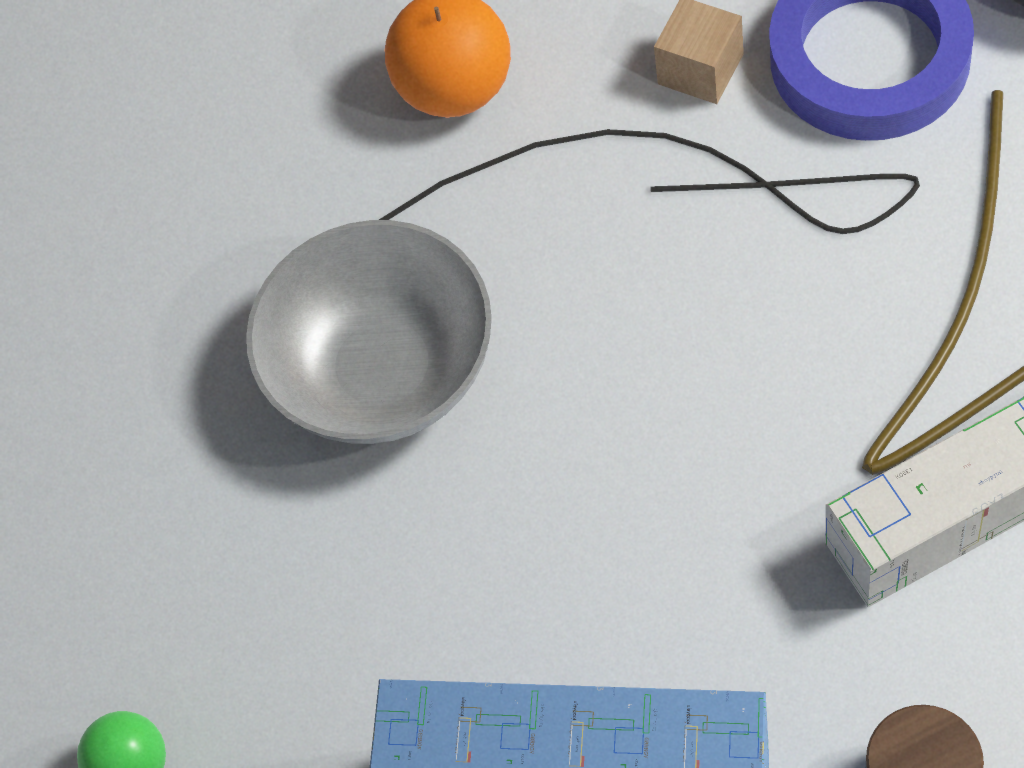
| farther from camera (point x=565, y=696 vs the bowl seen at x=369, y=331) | bowl seen at x=369, y=331 |
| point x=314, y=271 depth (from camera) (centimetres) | 118.2 |
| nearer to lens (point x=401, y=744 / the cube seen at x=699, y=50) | point x=401, y=744 |
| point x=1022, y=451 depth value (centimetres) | 106.3 |
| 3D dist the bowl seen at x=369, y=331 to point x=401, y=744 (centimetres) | 28.0 |
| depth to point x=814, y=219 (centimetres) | 118.8 |
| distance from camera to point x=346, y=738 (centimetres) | 109.1 |
